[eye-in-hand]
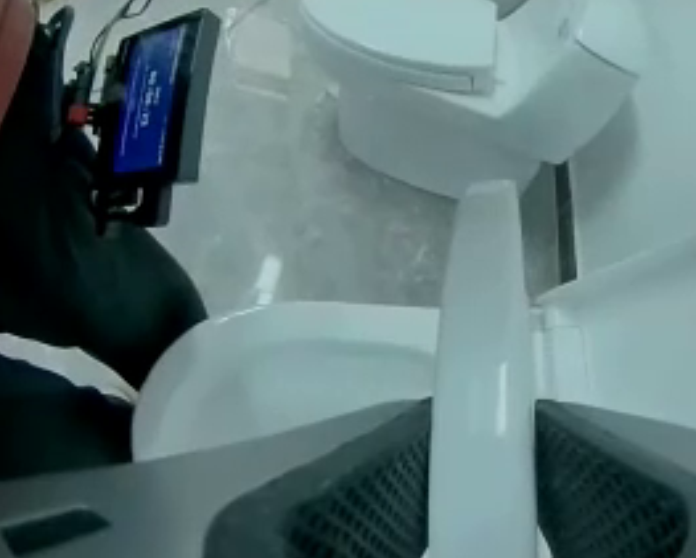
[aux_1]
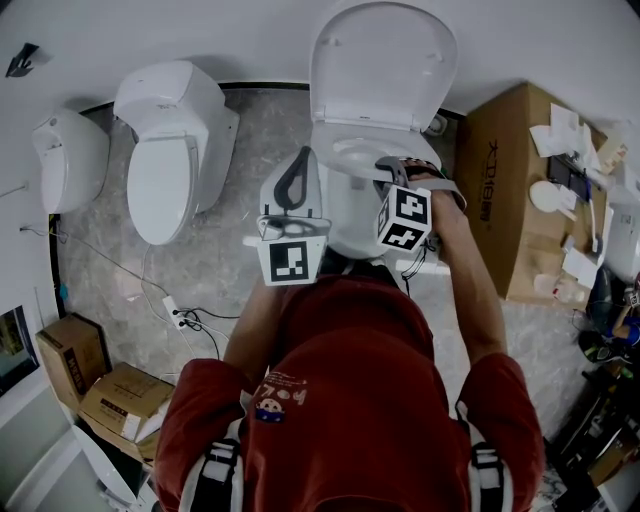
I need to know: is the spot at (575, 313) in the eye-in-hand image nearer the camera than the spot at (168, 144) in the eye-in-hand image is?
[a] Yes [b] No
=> b
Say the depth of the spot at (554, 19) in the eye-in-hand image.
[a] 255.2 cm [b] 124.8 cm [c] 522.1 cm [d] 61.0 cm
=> d
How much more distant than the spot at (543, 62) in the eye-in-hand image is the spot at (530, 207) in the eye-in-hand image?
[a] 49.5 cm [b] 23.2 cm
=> a
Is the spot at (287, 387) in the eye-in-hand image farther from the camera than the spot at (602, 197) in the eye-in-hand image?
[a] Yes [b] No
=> b
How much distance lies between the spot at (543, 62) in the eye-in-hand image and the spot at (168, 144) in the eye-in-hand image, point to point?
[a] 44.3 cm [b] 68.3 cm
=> b
